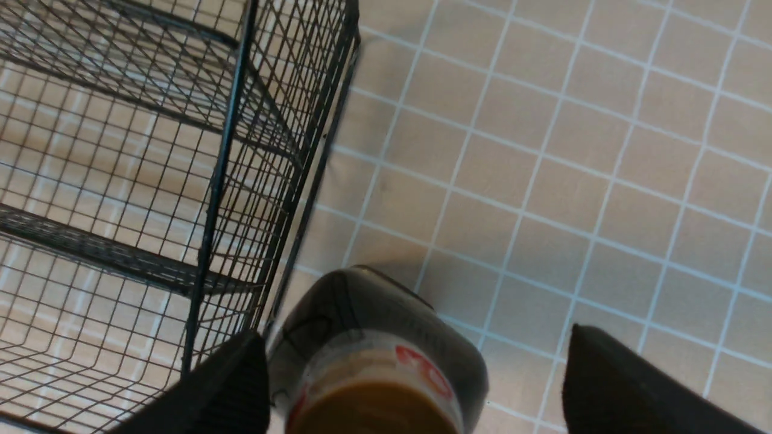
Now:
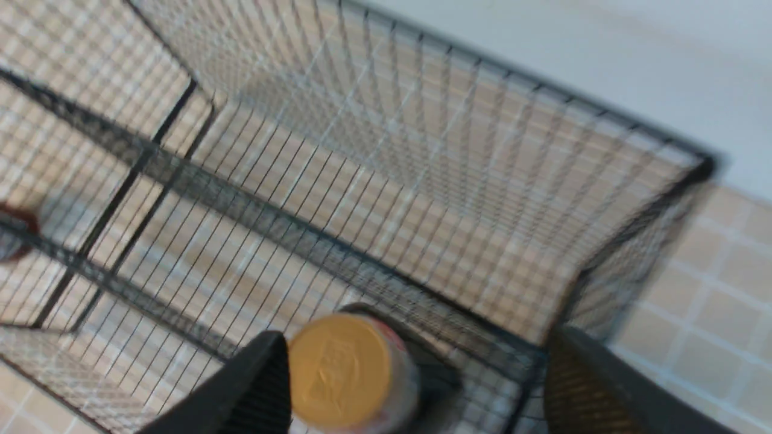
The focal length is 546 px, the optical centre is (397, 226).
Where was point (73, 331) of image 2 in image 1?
out of view
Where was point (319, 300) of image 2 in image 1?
[38, 108]
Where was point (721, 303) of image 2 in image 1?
[516, 45]
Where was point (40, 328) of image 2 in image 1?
out of view
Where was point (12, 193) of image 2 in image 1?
out of view
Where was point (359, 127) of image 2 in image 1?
out of view
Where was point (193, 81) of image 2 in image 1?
out of view
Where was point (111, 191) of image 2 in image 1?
out of view
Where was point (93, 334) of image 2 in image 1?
out of view
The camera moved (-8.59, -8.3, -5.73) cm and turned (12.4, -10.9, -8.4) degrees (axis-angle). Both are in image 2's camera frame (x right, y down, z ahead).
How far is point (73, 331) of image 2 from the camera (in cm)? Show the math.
Same point in image 1: out of view, so can't triangulate
Depth ≈ 47.6 cm
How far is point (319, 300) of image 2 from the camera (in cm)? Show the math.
Same point in image 1: (38, 108)
Lens distortion: small
Without the rotation = (38, 108) rotated by (-12.4, 10.9, 8.4) degrees = (189, 195)
Disparity in x = 189 - 319 = -130 px
Pixels from centre = 189 - 397 = -208 px
Depth = (focal length × move right - pixels from centre × move ahead) / disparity = (546 × (-8.59) - (-208) × (-5.73)) / (-130) = (-4690.14 - 1191.84) / (-130) = -5881.98 / (-130) = 45.2 cm
